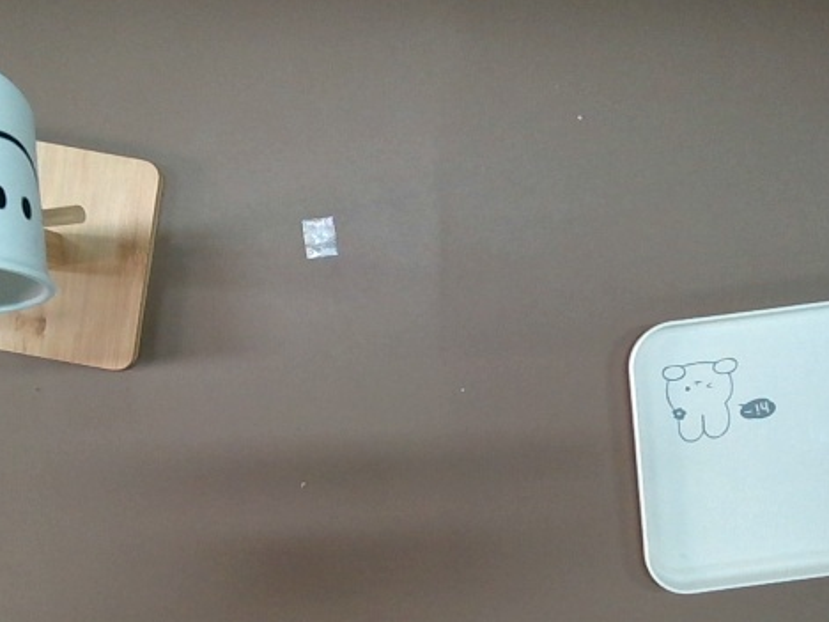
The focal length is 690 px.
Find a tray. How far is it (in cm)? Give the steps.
Location: (774, 417)
Edge pixels: (767, 311), (801, 578)
Size in pixels = √((801 - 767)² + (578 - 311)²) = 269 px
Physical size ≈ 22.0 cm
Depth = focal length · physical size / size in pixels = 690 · 22.0 / 269 = 56.4 cm
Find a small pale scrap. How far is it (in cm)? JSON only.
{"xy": [319, 231], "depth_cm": 52.7}
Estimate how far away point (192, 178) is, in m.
0.522
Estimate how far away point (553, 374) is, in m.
0.539
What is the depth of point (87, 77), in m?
0.514
